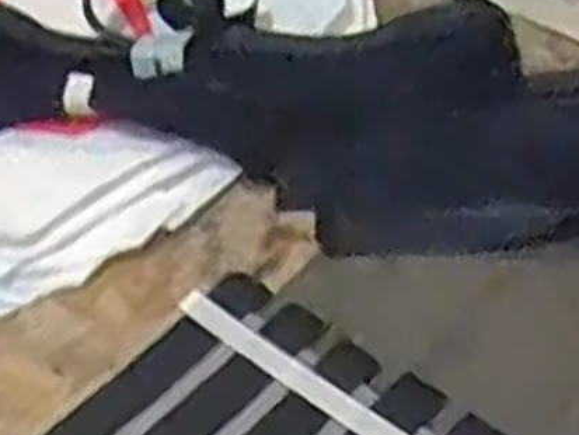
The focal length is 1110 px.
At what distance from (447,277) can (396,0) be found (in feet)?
0.698

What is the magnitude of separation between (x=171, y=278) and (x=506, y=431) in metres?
0.191

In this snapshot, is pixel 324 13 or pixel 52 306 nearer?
pixel 52 306

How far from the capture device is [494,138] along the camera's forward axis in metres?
0.567

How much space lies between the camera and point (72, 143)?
0.605 m

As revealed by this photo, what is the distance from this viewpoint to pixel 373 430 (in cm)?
47.8

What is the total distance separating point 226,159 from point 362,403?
6.64 inches

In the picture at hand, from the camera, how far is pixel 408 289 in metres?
0.527

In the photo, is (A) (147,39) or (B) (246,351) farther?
(A) (147,39)

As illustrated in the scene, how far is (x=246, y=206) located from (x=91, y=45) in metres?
0.126

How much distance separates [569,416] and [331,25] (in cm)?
27.0

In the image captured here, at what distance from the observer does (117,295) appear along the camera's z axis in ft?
1.843

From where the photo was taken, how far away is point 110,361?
0.537m

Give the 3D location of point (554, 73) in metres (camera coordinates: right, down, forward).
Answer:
(0.143, -0.079, 0.597)

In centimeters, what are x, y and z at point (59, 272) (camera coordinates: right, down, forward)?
(-11.1, 2.8, 56.7)

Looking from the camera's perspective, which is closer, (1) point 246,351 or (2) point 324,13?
(1) point 246,351

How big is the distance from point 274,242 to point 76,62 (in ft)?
0.496

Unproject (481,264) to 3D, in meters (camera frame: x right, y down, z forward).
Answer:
(0.092, 0.022, 0.528)

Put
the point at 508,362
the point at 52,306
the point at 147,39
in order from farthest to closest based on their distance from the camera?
the point at 147,39 > the point at 52,306 > the point at 508,362

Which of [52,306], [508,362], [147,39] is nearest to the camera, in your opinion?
[508,362]

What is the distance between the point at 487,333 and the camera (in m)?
0.507

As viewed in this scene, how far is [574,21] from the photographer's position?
1.302m

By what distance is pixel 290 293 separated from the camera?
1.786 feet
